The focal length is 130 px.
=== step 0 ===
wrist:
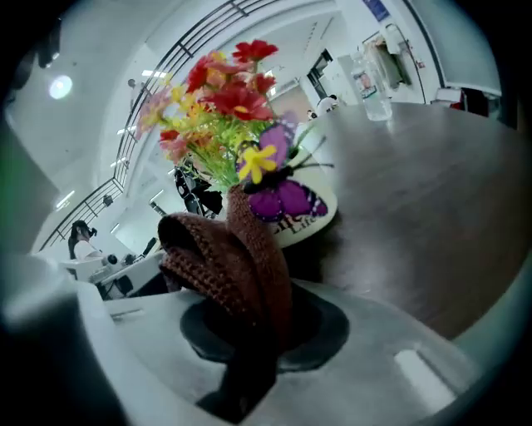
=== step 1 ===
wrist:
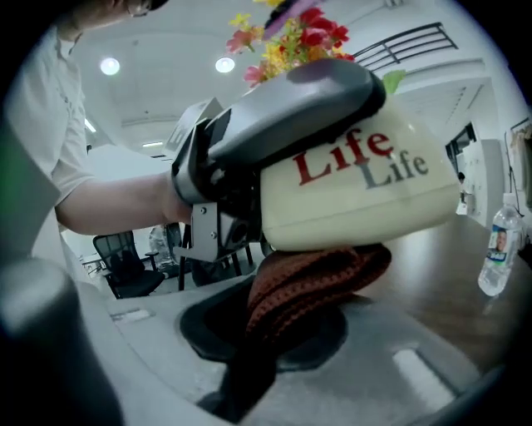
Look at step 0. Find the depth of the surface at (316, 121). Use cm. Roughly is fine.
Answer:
73 cm
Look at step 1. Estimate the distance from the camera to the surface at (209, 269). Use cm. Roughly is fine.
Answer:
133 cm
